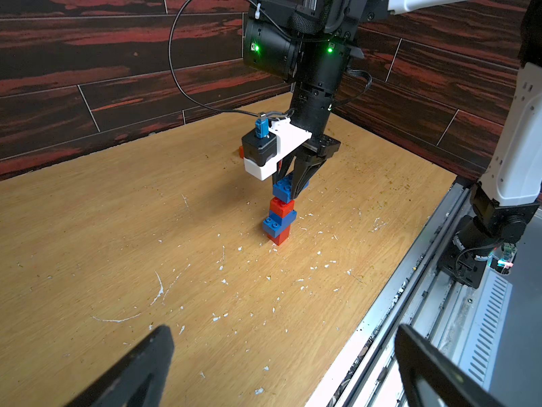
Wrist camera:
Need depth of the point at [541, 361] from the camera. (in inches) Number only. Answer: 13.0
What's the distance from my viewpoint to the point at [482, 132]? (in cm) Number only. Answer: 60.6
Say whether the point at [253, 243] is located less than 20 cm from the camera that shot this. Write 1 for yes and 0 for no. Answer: 0
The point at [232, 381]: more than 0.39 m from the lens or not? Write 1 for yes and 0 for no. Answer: 0
